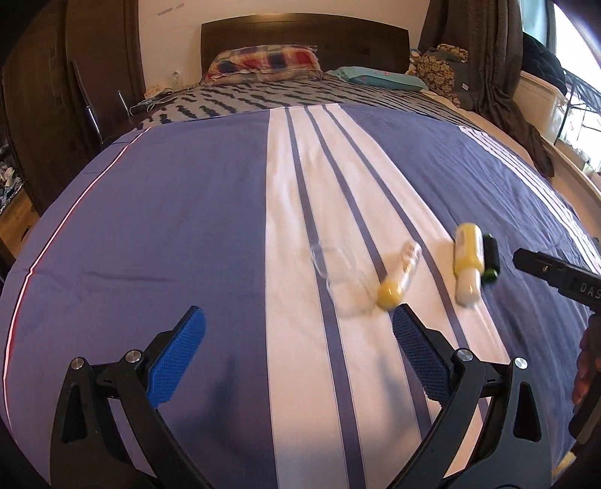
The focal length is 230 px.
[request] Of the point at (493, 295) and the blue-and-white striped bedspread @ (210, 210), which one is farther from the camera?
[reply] The more distant is the blue-and-white striped bedspread @ (210, 210).
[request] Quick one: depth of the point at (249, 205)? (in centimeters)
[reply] I'd say 26.3 cm.
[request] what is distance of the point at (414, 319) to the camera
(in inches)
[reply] 3.5 in or so.
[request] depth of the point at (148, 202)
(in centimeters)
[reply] About 27.2 cm from the camera.
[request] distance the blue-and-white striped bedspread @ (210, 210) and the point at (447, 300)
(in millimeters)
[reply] Roughly 266 mm.
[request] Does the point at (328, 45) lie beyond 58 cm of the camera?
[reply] yes
